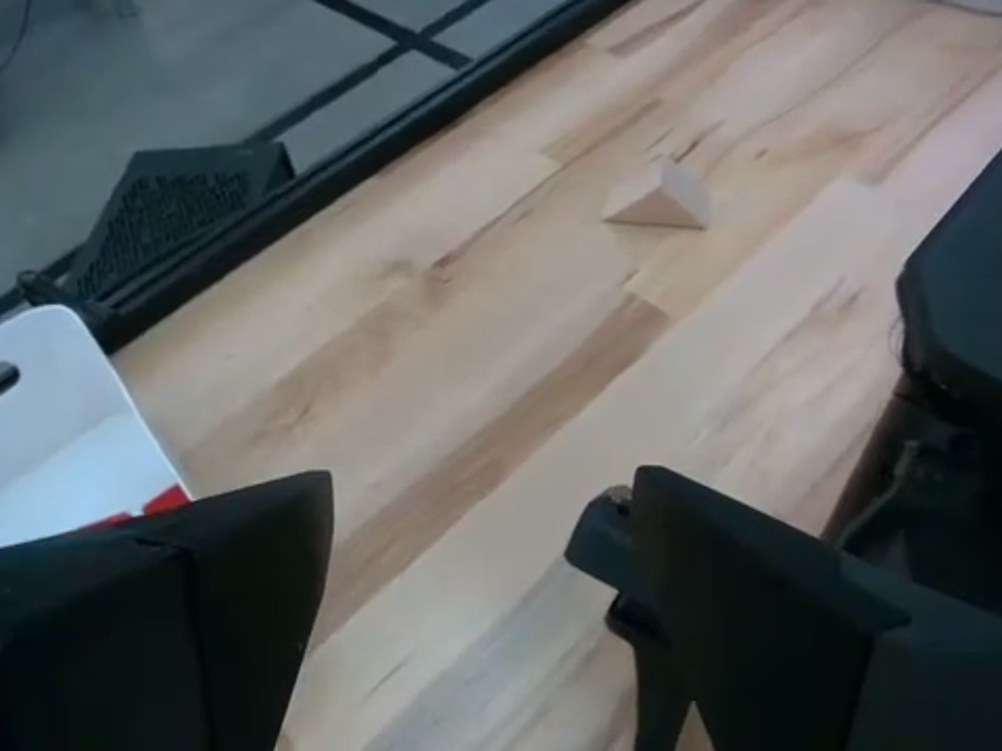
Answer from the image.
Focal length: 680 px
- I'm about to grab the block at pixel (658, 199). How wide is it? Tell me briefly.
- Measured across, the block at pixel (658, 199) comes to 36 mm.
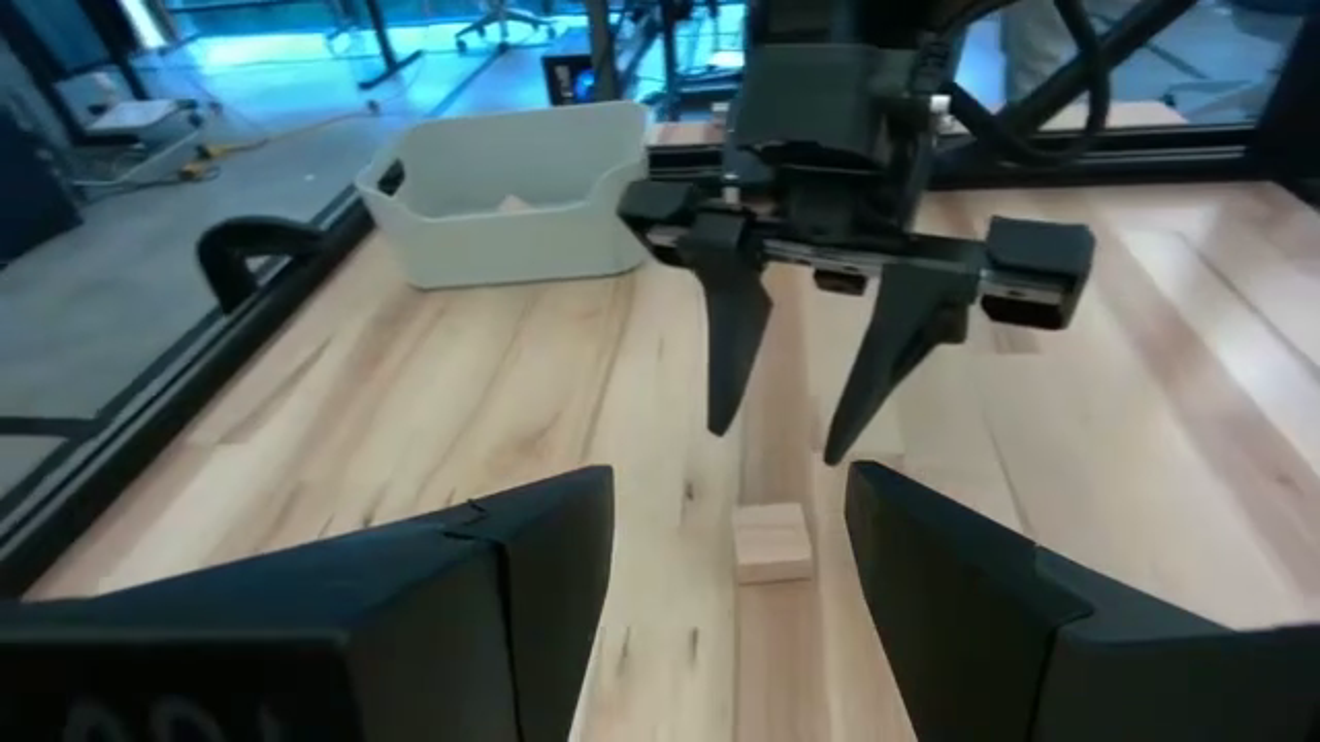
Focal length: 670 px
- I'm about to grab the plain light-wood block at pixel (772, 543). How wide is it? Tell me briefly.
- Measured across, the plain light-wood block at pixel (772, 543) comes to 31 mm.
